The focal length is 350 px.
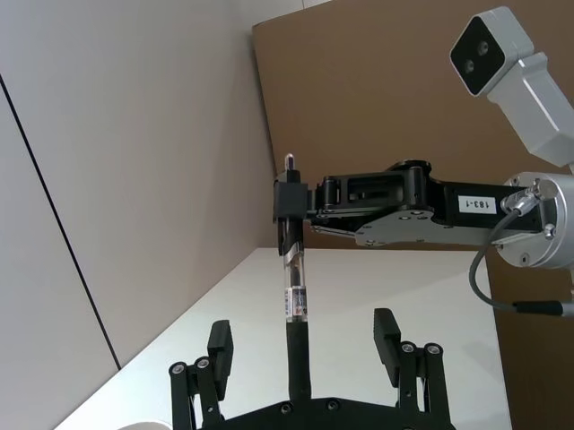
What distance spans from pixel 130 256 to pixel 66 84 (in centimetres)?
23.0

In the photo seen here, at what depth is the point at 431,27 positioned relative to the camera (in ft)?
1.937

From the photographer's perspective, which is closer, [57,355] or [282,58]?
[57,355]

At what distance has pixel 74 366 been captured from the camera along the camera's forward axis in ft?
1.354

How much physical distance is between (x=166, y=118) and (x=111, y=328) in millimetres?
316

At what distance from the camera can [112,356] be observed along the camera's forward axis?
457 mm

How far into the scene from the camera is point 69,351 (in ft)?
1.335

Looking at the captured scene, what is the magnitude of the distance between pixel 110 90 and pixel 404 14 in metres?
0.490

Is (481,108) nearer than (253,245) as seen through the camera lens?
Yes

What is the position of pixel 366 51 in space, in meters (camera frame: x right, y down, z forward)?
(0.147, -0.303, 0.643)

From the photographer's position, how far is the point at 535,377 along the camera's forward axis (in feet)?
2.325

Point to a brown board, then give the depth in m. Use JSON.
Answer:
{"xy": [377, 107], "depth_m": 0.668}

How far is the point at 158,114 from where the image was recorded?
0.536 metres

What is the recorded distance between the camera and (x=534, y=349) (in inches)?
27.28

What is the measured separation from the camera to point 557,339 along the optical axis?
669mm

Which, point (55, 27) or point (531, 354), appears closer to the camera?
point (55, 27)

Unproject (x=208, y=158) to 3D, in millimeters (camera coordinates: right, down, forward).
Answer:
(-141, -106, 641)

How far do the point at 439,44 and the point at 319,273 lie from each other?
1.443 feet
